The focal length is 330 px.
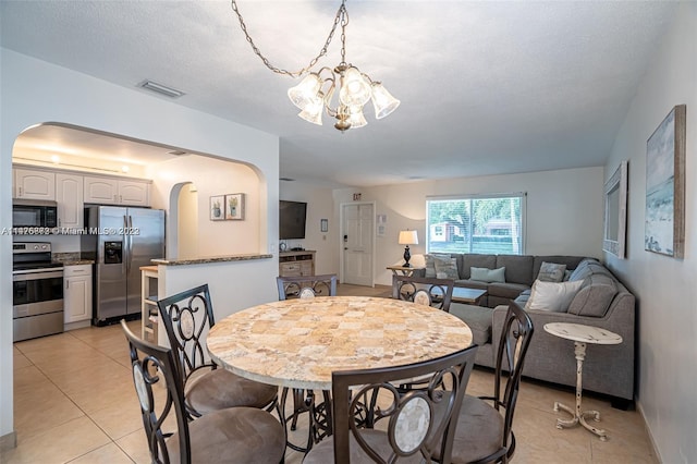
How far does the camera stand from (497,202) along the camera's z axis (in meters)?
6.12

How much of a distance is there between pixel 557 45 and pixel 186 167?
450 centimetres

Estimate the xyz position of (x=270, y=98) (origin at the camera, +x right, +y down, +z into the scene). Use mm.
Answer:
(-608, -1042, 2594)

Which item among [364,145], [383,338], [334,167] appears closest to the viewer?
[383,338]

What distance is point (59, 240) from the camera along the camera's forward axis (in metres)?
4.43

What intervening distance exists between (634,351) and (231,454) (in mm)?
2799

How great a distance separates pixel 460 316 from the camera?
11.0 feet

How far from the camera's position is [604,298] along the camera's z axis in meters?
2.50

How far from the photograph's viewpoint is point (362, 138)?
12.2ft

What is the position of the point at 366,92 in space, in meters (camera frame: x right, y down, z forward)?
(0.08, -0.66, 1.57)

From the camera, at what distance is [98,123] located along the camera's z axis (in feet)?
7.47

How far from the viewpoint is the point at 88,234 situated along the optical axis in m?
4.50

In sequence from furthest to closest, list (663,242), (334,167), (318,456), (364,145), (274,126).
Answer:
(334,167) > (364,145) > (274,126) > (663,242) > (318,456)

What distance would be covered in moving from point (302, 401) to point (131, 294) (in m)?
3.72

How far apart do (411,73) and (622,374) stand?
102 inches

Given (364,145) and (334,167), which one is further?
(334,167)

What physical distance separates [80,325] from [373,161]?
14.6 ft

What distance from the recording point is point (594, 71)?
2141 millimetres

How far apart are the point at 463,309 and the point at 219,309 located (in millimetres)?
2489

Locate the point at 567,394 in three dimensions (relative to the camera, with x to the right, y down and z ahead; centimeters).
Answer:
(172, 128, 261)

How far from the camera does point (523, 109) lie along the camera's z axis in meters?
2.79

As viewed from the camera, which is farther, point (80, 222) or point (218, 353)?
point (80, 222)

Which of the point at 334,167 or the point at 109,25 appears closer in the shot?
the point at 109,25
